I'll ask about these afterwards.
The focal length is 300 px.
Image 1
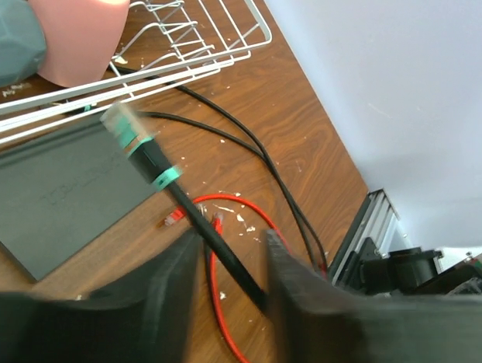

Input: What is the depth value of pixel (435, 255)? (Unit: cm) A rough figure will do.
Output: From the viewpoint of this photo, pixel (435, 255) is 47 cm away.
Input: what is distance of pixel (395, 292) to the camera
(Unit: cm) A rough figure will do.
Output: The range from the camera to pixel (395, 292) is 51 cm.
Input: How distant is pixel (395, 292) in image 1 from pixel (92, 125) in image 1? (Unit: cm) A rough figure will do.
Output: Measured in 3D, the distance from pixel (92, 125) in image 1 to pixel (395, 292) in image 1 is 53 cm.
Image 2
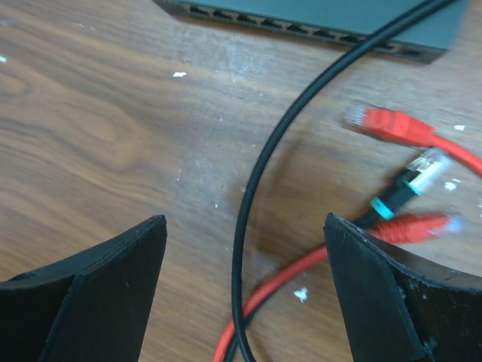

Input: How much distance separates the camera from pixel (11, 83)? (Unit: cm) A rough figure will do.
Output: Pixel (11, 83) lies at roughly 23 cm from the camera.
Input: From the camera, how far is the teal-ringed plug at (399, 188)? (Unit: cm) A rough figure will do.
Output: From where the picture was taken, the teal-ringed plug at (399, 188) is about 15 cm away.
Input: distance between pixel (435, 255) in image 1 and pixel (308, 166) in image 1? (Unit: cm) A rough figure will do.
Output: Measured point to point, pixel (435, 255) in image 1 and pixel (308, 166) in image 1 are 26 cm apart.
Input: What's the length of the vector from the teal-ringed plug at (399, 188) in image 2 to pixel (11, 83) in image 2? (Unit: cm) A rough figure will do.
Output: As the crow flies, the teal-ringed plug at (399, 188) in image 2 to pixel (11, 83) in image 2 is 28 cm.
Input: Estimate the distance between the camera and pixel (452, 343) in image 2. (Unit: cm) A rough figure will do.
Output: Relative to the camera, pixel (452, 343) in image 2 sits at a depth of 6 cm.
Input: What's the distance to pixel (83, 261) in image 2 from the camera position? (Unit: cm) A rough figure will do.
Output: The camera depth at pixel (83, 261) in image 2 is 9 cm.
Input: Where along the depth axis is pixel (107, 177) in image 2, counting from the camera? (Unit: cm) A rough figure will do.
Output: The distance between the lens and pixel (107, 177) in image 2 is 22 cm.
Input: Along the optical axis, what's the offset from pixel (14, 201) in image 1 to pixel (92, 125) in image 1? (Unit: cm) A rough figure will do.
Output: Relative to pixel (14, 201) in image 1, pixel (92, 125) in image 1 is further back by 6 cm.
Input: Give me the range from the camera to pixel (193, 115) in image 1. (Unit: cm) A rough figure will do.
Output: Pixel (193, 115) in image 1 sits 43 cm from the camera.
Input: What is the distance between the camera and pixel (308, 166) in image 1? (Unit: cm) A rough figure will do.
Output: Pixel (308, 166) in image 1 sits 60 cm from the camera.
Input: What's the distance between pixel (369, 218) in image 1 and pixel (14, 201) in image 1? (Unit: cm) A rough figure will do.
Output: The distance separating pixel (369, 218) in image 1 and pixel (14, 201) in image 1 is roughly 66 cm.
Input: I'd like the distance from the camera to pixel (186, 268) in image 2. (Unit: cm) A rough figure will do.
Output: Looking through the camera, pixel (186, 268) in image 2 is about 21 cm away.
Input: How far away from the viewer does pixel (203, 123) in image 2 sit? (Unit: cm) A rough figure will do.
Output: The camera's distance to pixel (203, 123) in image 2 comes out to 19 cm.
